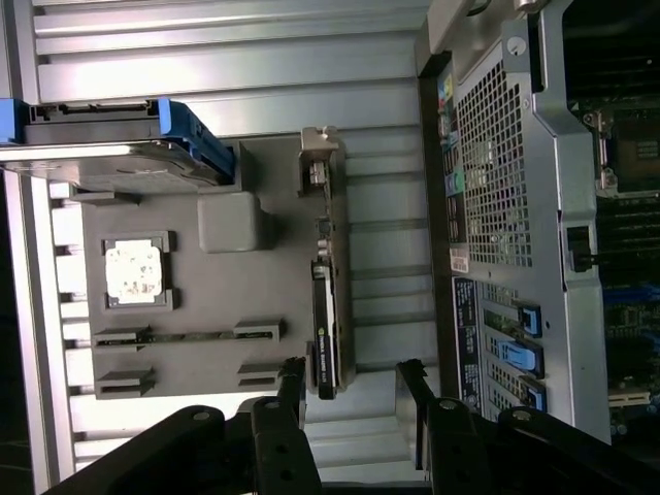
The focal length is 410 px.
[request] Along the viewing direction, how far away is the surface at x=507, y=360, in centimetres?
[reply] 22.0
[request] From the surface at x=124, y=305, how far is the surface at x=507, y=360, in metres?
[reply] 0.281
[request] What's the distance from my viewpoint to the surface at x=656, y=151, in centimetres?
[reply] 32.2
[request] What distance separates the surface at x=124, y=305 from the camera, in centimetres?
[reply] 32.3
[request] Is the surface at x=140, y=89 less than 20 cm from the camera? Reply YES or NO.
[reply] NO
